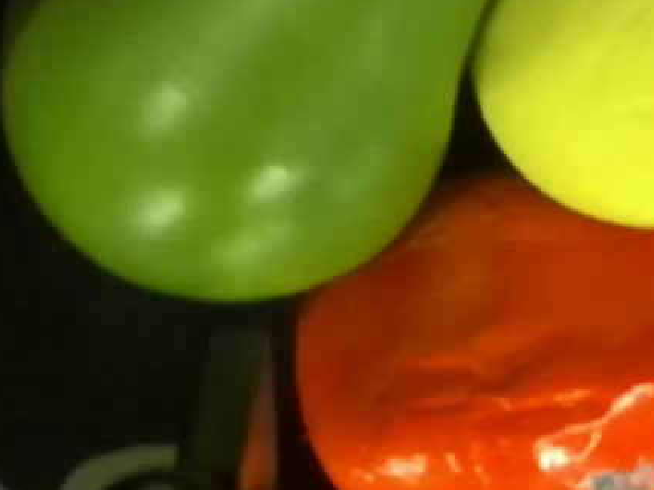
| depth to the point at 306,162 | 15.0 cm |
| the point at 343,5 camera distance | 14.0 cm |
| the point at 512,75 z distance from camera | 15.5 cm |
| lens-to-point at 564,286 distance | 16.5 cm |
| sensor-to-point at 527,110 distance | 15.5 cm |
